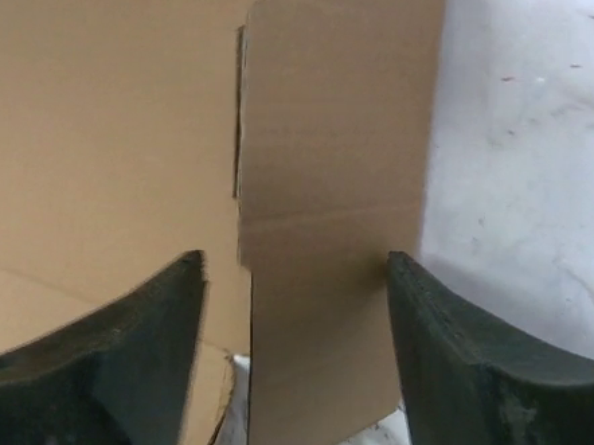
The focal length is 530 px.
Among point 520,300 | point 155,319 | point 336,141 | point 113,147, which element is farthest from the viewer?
point 113,147

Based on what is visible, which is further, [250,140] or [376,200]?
[376,200]

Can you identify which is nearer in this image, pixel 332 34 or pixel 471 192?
pixel 332 34

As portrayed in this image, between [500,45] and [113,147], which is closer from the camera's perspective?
[500,45]

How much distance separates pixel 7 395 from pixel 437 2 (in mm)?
131

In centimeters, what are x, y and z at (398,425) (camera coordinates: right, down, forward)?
(3.4, 6.8, 17.8)

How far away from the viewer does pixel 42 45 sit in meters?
0.22

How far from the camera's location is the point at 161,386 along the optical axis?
10.0 cm

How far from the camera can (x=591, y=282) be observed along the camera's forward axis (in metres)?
0.14

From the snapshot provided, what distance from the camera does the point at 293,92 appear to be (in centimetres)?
11.2

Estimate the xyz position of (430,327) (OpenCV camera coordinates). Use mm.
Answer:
(23, 18, 91)

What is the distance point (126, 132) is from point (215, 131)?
4.4 centimetres

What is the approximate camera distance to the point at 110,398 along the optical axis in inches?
3.00

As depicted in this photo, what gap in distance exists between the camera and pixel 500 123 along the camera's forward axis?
0.14 m

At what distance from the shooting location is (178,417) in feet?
0.36

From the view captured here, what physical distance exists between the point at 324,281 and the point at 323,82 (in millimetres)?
49

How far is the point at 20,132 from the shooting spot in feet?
0.79

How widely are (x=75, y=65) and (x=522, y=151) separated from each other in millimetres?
176

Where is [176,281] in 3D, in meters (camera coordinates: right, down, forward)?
(-0.027, 0.013, 0.120)

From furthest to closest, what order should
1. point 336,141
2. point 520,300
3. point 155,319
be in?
point 520,300 → point 336,141 → point 155,319

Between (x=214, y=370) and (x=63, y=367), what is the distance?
5.55 inches

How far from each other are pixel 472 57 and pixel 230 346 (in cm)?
13.2

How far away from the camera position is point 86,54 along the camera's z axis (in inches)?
8.35
